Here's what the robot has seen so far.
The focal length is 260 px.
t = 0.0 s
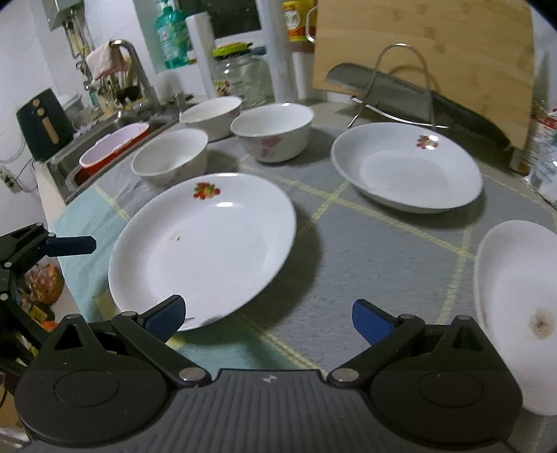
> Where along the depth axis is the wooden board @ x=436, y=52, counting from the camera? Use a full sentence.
Looking through the camera, the wooden board @ x=436, y=52 is about 9.1 inches away.
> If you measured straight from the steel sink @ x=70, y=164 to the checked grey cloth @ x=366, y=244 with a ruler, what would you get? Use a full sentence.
Taking depth into account, the steel sink @ x=70, y=164 and the checked grey cloth @ x=366, y=244 are 42.7 inches apart.
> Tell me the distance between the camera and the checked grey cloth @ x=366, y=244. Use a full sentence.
From the viewpoint of this photo, the checked grey cloth @ x=366, y=244 is 8.7 inches away.
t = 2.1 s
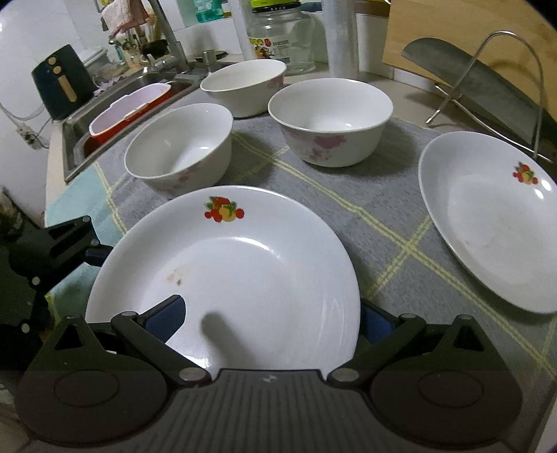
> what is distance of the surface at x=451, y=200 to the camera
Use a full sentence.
The surface at x=451, y=200 is at a depth of 6.8 inches.
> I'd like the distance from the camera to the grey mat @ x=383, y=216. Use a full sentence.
The grey mat @ x=383, y=216 appears at a camera distance of 7.2 inches.
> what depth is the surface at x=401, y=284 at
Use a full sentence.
The distance between the camera and the surface at x=401, y=284 comes out to 6.0 inches.
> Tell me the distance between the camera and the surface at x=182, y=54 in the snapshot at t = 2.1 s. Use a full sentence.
The picture puts the surface at x=182, y=54 in the snapshot at t = 2.1 s at a depth of 20.4 inches.
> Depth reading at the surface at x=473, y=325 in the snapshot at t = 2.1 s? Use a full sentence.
The z-distance from the camera to the surface at x=473, y=325 in the snapshot at t = 2.1 s is 2.7 inches.
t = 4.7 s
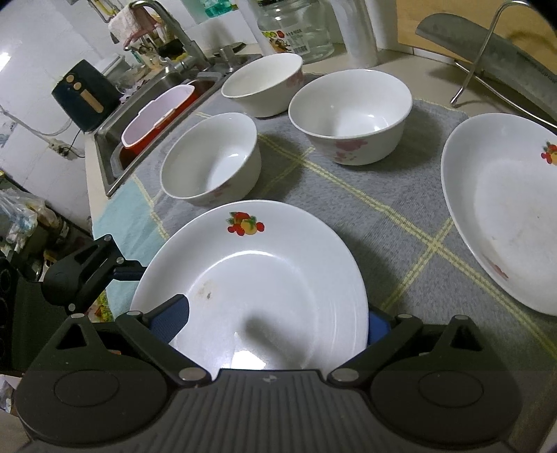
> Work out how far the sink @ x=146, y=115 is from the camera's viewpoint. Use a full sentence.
Judging by eye, the sink @ x=146, y=115 is 21.8 inches from the camera.
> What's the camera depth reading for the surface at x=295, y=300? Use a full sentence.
Looking through the camera, the surface at x=295, y=300 is about 6.0 inches away.
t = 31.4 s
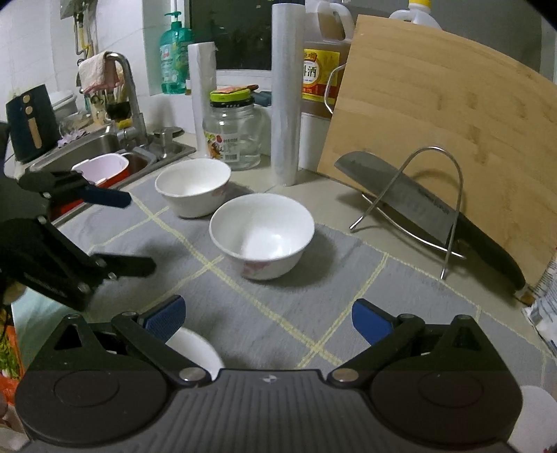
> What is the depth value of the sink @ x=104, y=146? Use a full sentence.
The camera is separated from the sink @ x=104, y=146 by 32.3 inches.
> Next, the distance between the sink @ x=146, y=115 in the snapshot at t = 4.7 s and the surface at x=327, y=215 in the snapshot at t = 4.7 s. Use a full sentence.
The surface at x=327, y=215 in the snapshot at t = 4.7 s lies at a distance from the sink @ x=146, y=115 in the snapshot at t = 4.7 s of about 22.8 inches.
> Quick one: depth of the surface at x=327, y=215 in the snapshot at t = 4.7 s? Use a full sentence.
The camera depth at the surface at x=327, y=215 in the snapshot at t = 4.7 s is 8.3 inches.
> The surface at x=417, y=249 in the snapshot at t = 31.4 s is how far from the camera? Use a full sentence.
Seen from the camera, the surface at x=417, y=249 in the snapshot at t = 31.4 s lies at a depth of 12.4 inches.
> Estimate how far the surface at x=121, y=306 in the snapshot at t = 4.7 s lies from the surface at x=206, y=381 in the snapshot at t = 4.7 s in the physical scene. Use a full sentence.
Measured in 3D, the distance from the surface at x=206, y=381 in the snapshot at t = 4.7 s to the surface at x=121, y=306 in the snapshot at t = 4.7 s is 10.4 inches.
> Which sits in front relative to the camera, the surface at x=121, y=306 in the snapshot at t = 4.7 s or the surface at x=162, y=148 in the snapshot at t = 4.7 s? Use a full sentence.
Comparing the surface at x=121, y=306 in the snapshot at t = 4.7 s with the surface at x=162, y=148 in the snapshot at t = 4.7 s, the nearer to the camera is the surface at x=121, y=306 in the snapshot at t = 4.7 s.
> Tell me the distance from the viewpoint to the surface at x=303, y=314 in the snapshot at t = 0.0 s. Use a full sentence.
The surface at x=303, y=314 in the snapshot at t = 0.0 s sits 7.4 inches from the camera.
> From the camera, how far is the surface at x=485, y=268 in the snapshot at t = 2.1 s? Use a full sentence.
The surface at x=485, y=268 in the snapshot at t = 2.1 s sits 5.4 inches from the camera.
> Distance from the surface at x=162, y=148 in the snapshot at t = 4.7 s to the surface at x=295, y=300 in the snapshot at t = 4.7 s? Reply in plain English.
Straight-line distance, the surface at x=295, y=300 in the snapshot at t = 4.7 s to the surface at x=162, y=148 in the snapshot at t = 4.7 s: 13.8 inches.
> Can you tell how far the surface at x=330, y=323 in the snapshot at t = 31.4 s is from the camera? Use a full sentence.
The camera is separated from the surface at x=330, y=323 in the snapshot at t = 31.4 s by 9.4 inches.
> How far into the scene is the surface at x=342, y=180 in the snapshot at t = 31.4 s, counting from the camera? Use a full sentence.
The estimated depth of the surface at x=342, y=180 in the snapshot at t = 31.4 s from the camera is 13.1 inches.
